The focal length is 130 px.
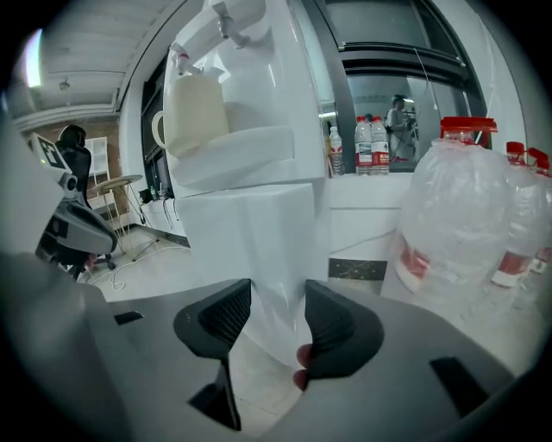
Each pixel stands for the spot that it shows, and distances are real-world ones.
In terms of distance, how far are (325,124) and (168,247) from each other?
140.1 cm

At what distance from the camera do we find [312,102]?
0.338 ft

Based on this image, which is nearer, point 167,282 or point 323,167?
point 323,167

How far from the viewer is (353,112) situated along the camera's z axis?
1.462 ft

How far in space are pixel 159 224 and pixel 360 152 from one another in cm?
159.5

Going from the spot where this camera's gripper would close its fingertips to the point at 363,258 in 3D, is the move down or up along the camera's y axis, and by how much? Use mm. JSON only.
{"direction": "down", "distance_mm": 96}

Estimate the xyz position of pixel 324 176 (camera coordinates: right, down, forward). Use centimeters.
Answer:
(4.8, -4.0, 12.6)

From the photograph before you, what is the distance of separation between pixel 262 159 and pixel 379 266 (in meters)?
0.51

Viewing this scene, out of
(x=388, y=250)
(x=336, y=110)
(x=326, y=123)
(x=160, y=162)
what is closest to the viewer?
(x=388, y=250)

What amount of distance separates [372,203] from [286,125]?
0.36 meters

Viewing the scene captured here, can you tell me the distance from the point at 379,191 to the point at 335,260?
0.28 metres

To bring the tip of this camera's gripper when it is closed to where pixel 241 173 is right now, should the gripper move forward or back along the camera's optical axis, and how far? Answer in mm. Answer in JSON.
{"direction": "forward", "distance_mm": 43}

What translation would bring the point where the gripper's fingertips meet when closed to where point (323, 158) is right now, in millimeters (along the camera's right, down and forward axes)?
(52, -110, 13)

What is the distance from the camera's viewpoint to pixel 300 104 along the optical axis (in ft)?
0.35

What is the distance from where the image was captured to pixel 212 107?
0.389ft

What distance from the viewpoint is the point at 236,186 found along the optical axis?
6.35 inches

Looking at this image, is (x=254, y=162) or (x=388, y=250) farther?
(x=388, y=250)

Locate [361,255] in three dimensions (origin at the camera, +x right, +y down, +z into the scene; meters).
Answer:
(0.291, 0.139, 0.397)

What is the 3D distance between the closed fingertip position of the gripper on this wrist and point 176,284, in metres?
0.69

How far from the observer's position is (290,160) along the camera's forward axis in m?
0.13

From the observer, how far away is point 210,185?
0.18m

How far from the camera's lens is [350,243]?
404mm

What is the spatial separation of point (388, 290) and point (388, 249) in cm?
14.3

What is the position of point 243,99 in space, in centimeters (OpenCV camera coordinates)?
(-4.6, -15.6, 13.8)

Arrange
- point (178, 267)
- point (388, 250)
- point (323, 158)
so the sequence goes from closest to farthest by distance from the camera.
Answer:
point (323, 158)
point (388, 250)
point (178, 267)

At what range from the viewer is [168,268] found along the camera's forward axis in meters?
0.62

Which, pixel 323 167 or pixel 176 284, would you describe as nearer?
pixel 323 167
